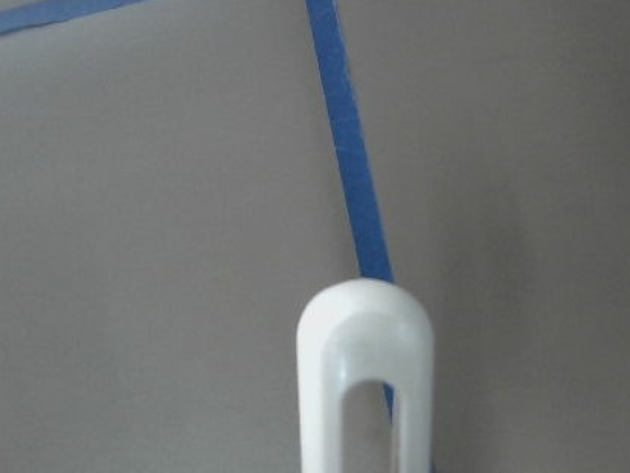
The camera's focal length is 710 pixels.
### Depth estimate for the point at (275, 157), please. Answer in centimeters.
around 24.0 centimeters

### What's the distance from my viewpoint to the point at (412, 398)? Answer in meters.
around 0.139 meters

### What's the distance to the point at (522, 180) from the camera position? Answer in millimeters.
around 230 millimeters

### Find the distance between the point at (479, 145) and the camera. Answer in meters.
around 0.233 meters

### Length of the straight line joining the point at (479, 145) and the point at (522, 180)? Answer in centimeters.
around 1.8 centimeters

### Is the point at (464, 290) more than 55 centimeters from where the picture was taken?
no

